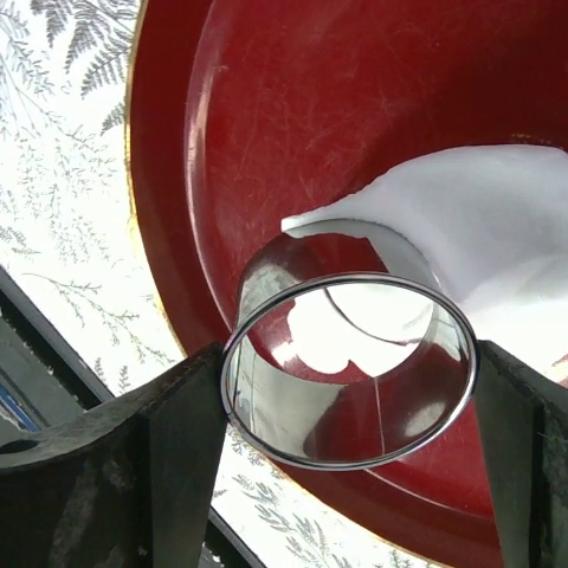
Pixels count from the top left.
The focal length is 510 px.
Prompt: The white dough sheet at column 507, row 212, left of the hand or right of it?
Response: right

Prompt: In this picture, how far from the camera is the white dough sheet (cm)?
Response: 15.4

